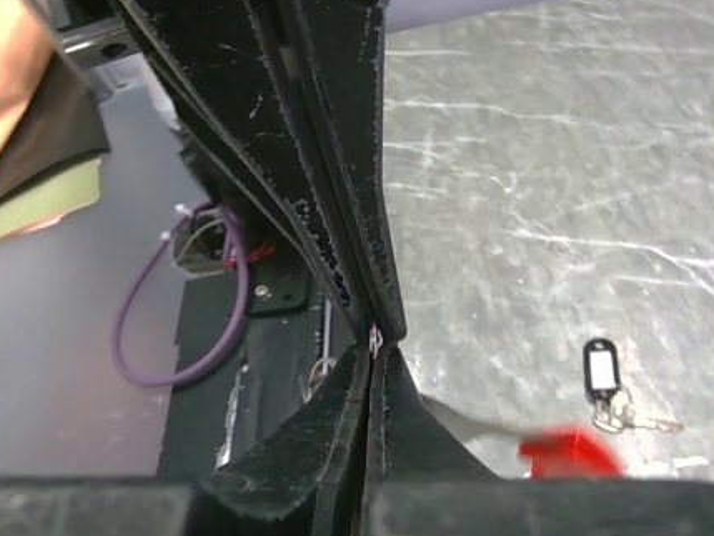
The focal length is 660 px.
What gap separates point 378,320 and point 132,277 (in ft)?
1.65

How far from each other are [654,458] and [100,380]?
16.57 inches

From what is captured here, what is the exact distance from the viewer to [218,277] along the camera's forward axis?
572mm

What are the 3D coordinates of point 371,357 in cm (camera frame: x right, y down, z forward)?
(0.3, 1.8, 13.3)

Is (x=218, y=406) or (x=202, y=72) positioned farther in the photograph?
(x=218, y=406)

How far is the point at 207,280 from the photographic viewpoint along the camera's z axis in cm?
57.3

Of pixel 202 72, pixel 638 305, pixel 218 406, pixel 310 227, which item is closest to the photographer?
pixel 202 72

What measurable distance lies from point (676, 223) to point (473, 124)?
209 mm

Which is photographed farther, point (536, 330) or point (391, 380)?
point (536, 330)

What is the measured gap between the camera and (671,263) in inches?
18.20

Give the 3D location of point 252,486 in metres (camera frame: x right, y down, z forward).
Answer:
(-0.012, 0.024, 0.072)

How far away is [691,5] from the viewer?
0.62 metres

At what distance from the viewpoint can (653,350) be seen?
0.43 m

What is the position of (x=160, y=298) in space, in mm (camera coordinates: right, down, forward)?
(-170, 27, 578)

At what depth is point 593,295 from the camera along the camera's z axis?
1.527 feet

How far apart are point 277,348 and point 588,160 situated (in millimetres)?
300

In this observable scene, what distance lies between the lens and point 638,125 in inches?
21.56

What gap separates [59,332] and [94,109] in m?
0.31

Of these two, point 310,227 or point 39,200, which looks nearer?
point 310,227

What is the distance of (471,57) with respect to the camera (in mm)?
664

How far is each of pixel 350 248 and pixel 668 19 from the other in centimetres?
61.6

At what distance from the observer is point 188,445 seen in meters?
0.48

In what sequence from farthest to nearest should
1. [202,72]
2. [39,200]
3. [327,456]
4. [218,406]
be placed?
[39,200], [218,406], [202,72], [327,456]
